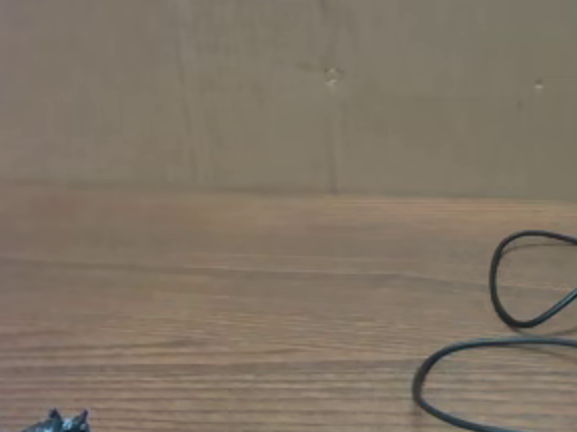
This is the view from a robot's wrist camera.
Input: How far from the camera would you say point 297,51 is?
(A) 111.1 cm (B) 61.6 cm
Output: (B)
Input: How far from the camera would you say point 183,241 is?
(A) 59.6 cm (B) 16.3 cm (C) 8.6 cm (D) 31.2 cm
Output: (A)
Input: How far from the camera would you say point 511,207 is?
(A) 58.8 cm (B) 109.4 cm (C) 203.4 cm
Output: (A)
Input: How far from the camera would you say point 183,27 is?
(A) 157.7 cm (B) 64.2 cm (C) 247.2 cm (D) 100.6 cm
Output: (B)
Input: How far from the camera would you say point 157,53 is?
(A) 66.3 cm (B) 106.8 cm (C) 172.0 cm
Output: (A)
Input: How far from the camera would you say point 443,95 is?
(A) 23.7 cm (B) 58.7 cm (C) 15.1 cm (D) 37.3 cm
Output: (B)
